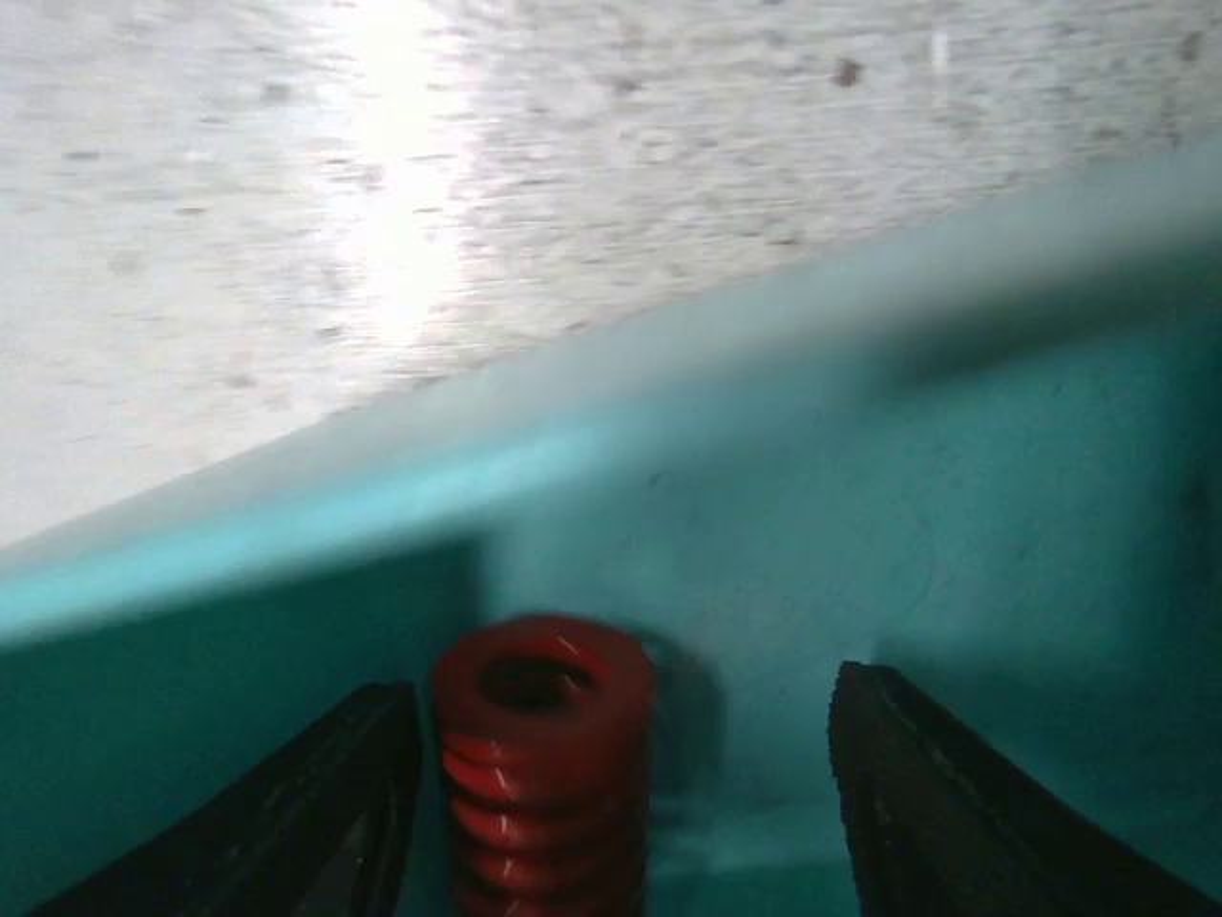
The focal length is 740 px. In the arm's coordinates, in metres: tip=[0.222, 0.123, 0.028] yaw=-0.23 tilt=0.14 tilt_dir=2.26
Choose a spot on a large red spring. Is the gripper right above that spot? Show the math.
Large red spring: at (545, 696)
Where the gripper would land: (612, 711)
Offset right in the picture ~ -0.010 m
Offset up in the picture ~ -0.002 m
Picture right, in the arm's axes = (cos(yaw), sin(yaw)) = (cos(-0.23), sin(-0.23)) = (0.974, -0.228)
Picture up, in the arm's axes = (-sin(yaw), cos(yaw)) = (0.228, 0.974)
Move = offset right * picture right + offset up * picture up = -0.010 * (0.974, -0.228) + (-0.002) * (0.228, 0.974) = (-0.010, 0.000) m
Target = tip + move = (0.222, 0.123) + (-0.010, 0.000) = (0.212, 0.123) m
Distance to move = sqrt((-0.010)**2 + 0.000**2) = 0.010 m
Lined up (within 0.02 m)? 0.010 < 0.02, so yes
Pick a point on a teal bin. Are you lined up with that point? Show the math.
Teal bin: at (923, 453)
Where the gripper would land: (612, 711)
Offset right in the picture ~ 0.038 m
Offset up in the picture ~ 0.030 m
Picture right, in the arm's axes = (cos(yaw), sin(yaw)) = (cos(-0.23), sin(-0.23)) = (0.974, -0.228)
Picture up, in the arm's axes = (-sin(yaw), cos(yaw)) = (0.228, 0.974)
Move = offset right * picture right + offset up * picture up = 0.038 * (0.974, -0.228) + 0.030 * (0.228, 0.974) = (0.044, 0.021) m
Target = tip + move = (0.222, 0.123) + (0.044, 0.021) = (0.266, 0.144) m
Distance to move = sqrt(0.044**2 + 0.021**2) = 0.049 m
Lined up (within 0.02 m)? 0.049 >= 0.02, so no
